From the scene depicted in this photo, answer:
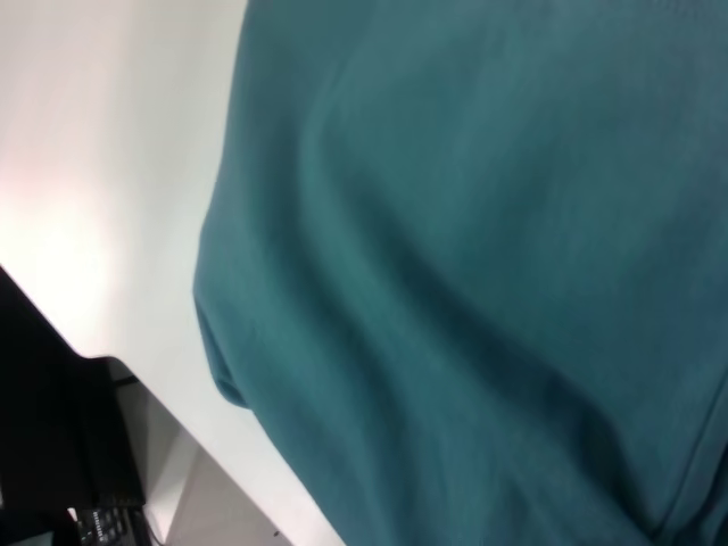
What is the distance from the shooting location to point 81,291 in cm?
48.1

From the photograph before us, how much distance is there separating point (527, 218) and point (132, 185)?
297 millimetres

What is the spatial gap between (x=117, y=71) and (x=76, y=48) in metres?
0.068

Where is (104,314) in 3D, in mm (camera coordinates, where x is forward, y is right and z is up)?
(457, -175, -25)

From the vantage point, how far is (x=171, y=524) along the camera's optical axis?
77.8 cm

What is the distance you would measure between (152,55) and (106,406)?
48.8cm

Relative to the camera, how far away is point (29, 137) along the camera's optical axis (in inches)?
22.07

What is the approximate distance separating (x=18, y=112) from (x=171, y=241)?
26.4cm

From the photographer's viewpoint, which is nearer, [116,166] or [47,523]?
[116,166]

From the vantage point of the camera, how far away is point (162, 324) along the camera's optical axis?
0.409 metres

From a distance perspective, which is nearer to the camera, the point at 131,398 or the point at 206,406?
the point at 206,406

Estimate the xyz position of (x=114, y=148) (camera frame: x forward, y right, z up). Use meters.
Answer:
(0.466, -0.172, 0.086)

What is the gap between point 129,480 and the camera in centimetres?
77.6

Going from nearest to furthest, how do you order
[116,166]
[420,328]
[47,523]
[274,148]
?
[420,328]
[274,148]
[116,166]
[47,523]

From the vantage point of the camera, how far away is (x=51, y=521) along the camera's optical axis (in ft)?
3.839

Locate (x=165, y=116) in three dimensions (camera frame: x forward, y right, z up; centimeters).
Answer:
(42.5, -12.6, 9.8)

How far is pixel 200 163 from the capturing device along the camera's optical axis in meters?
0.397

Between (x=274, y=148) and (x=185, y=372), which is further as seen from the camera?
(x=185, y=372)

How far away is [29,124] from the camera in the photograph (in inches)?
22.10

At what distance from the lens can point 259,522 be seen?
87.0cm

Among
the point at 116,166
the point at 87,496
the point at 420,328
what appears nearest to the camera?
the point at 420,328

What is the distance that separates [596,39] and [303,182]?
0.396 ft

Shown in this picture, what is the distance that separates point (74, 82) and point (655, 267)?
0.446m
